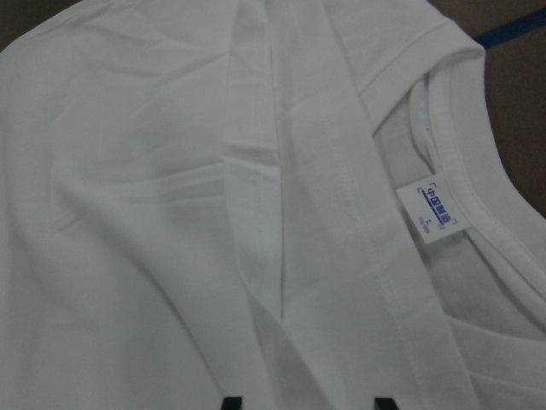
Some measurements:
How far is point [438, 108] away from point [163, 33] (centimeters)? 20.0
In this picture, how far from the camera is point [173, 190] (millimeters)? 250
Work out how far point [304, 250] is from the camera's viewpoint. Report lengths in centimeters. 21.2
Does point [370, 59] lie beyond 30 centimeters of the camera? no
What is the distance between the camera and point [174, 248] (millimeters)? 238
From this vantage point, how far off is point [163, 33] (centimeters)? 28.9
